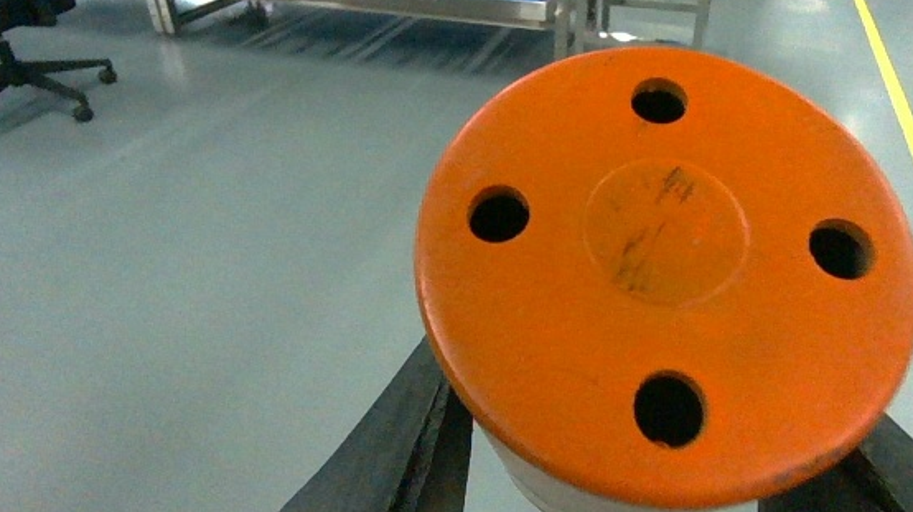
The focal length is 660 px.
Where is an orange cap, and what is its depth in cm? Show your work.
Pixel: (664, 259)
Opposite edges: (668, 50), (668, 507)
Size in the image = 507 - 50 = 457 px
Physical size ~ 4.5 cm
Distance = focal length * physical size / size in the image = 660 * 4.5 / 457 = 6.5 cm
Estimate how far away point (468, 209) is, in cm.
6.7
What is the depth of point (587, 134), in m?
0.067
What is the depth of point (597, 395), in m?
0.064
